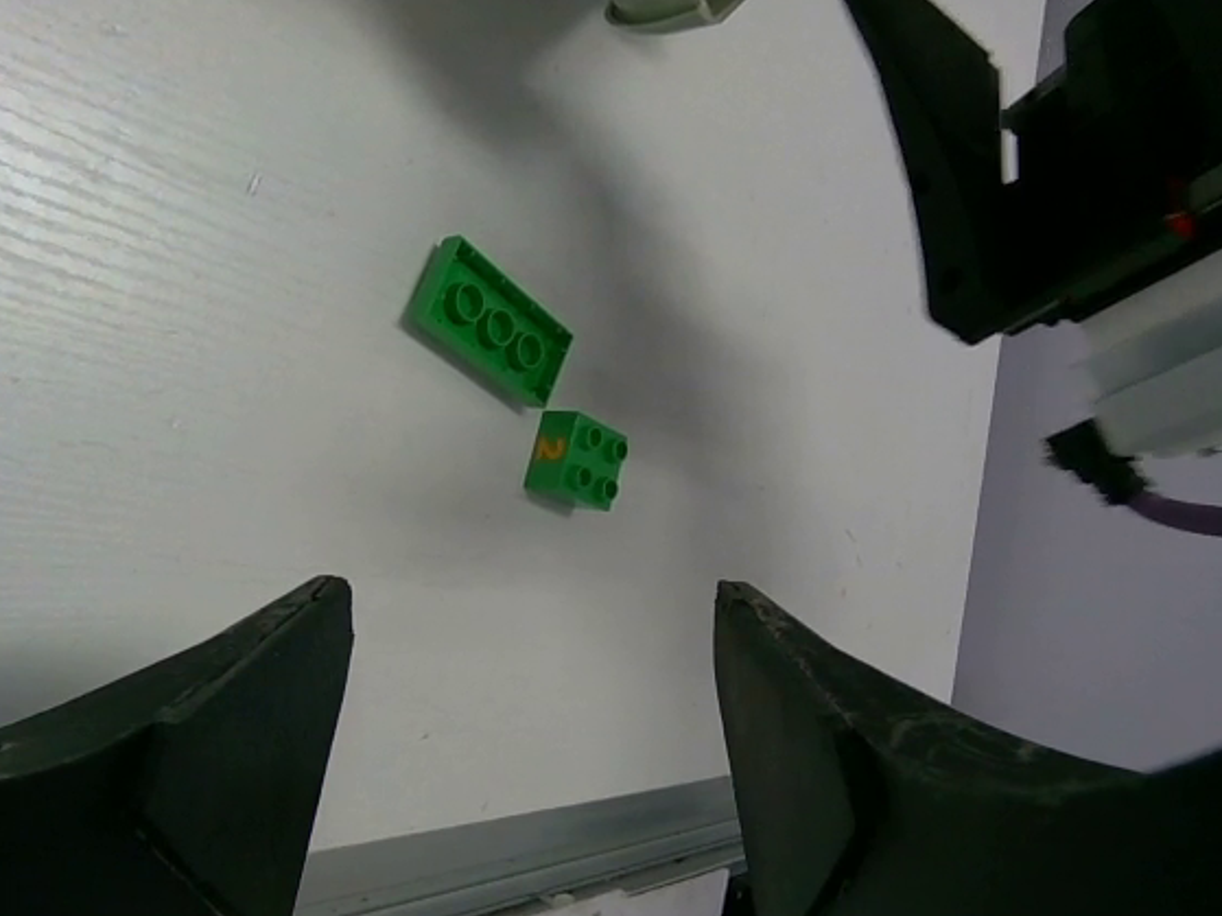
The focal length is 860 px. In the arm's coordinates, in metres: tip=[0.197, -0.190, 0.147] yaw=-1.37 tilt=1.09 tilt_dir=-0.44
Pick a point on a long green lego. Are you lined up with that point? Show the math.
Long green lego: pixel (466, 307)
Going straight down, the gripper lands at: (177, 532)
Error right in the image ≈ 0.099 m
Error up in the image ≈ 0.071 m
Image right, in the arm's axes = (cos(yaw), sin(yaw)) = (cos(-1.37), sin(-1.37)) = (0.199, -0.980)
Image up, in the arm's axes = (-sin(yaw), cos(yaw)) = (0.980, 0.199)
Move = error right * image right + error up * image up = 0.099 * (0.199, -0.980) + 0.071 * (0.980, 0.199) = (0.089, -0.083) m
Goal = tip + move = (0.197, -0.190) + (0.089, -0.083) = (0.286, -0.273) m
Distance to move = sqrt(0.089^2 + (-0.083)^2) = 0.122 m
Lined up (within 0.02 m)? 0.122 >= 0.02, so no
